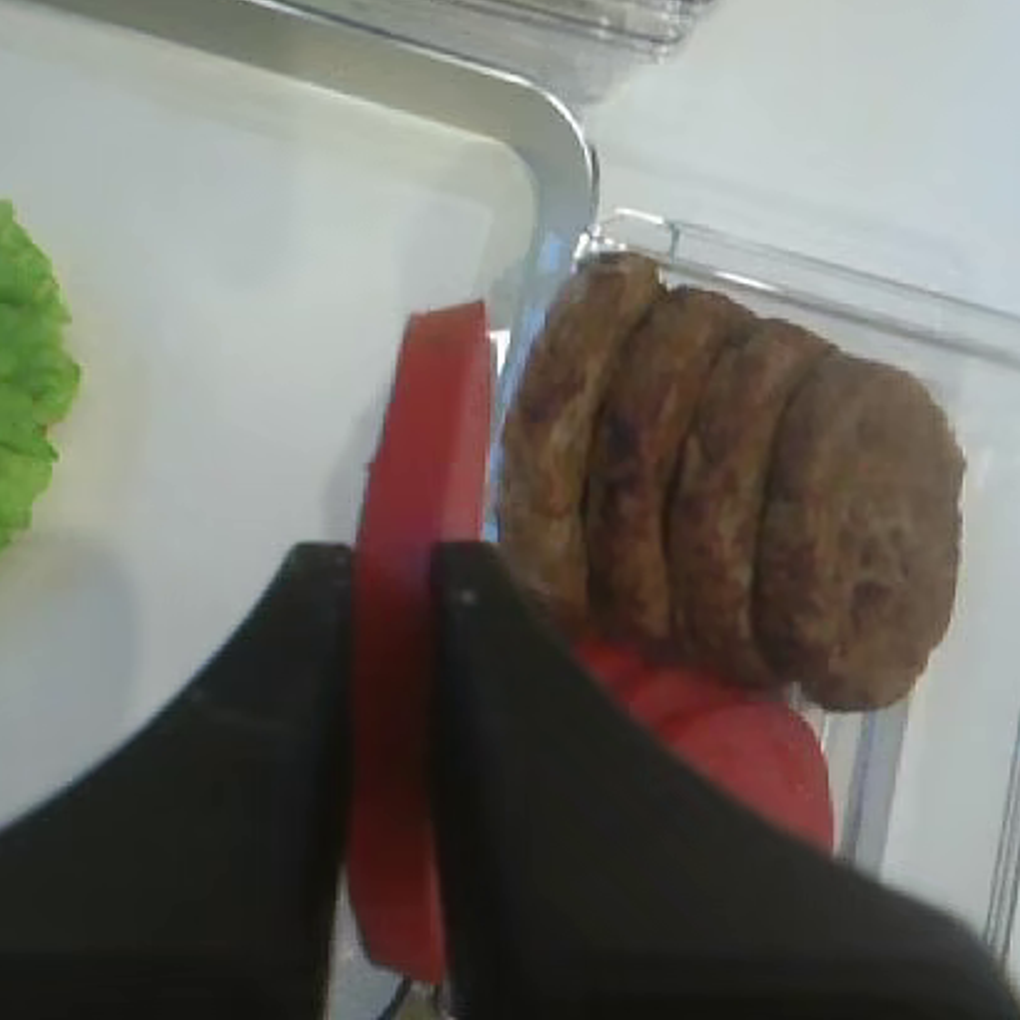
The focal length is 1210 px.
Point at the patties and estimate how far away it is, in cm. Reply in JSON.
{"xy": [727, 501], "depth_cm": 27.8}
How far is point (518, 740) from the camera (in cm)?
8.0
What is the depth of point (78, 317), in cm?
33.0
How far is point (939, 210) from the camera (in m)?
0.37
